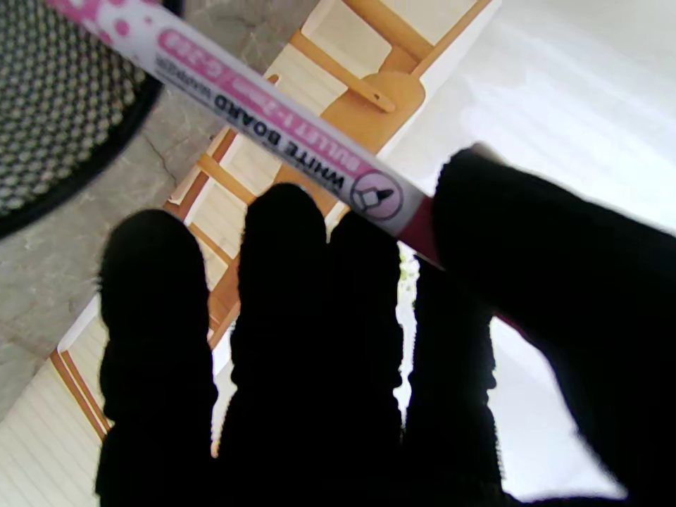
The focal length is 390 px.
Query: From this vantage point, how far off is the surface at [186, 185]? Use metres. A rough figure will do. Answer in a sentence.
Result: Relative to the camera, the surface at [186, 185] sits at a depth of 0.33 metres.
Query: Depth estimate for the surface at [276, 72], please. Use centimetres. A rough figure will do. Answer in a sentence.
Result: Relative to the camera, the surface at [276, 72] sits at a depth of 31 centimetres.
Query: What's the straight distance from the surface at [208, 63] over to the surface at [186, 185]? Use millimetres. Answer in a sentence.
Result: A straight line from the surface at [208, 63] to the surface at [186, 185] would be 279 millimetres long.
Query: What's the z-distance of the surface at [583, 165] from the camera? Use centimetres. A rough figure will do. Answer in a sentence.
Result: The surface at [583, 165] appears at a camera distance of 23 centimetres.
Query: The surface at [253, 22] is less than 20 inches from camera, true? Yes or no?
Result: Yes
